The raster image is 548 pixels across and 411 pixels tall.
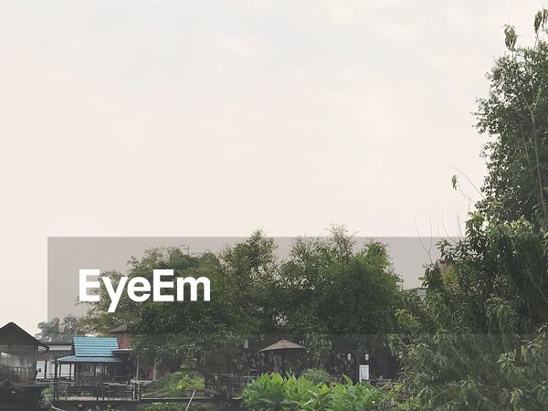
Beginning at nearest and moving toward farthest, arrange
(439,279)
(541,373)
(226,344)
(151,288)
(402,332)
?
(541,373)
(439,279)
(402,332)
(226,344)
(151,288)

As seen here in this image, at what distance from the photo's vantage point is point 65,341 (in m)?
72.1

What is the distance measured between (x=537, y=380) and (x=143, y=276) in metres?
52.0

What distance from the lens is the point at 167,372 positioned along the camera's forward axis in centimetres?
5027

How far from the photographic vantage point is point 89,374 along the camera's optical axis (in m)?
51.8

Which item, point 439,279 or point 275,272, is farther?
point 275,272

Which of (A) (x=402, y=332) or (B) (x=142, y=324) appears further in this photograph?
(B) (x=142, y=324)

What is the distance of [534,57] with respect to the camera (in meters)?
18.4

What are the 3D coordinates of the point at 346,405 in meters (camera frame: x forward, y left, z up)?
(25.84, -2.53, -6.99)

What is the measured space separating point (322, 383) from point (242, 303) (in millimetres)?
14545

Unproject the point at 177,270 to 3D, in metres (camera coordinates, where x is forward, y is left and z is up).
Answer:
(57.59, 7.51, -5.12)

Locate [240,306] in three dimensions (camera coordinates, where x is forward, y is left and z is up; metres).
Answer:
(42.87, 1.95, -5.86)

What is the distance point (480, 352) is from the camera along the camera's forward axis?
14383 mm

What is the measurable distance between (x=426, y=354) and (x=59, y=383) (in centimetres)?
3567

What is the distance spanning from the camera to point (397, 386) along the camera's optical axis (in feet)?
77.3

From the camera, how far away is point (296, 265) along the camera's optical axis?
142 feet

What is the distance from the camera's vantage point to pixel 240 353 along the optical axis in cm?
4147

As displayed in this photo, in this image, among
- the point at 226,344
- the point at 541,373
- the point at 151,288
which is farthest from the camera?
the point at 151,288

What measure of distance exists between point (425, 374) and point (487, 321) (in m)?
1.68

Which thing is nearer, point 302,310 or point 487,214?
point 487,214

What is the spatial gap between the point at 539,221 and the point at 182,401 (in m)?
24.9

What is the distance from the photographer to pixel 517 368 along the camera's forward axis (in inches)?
520

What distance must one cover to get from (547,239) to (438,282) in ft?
9.33
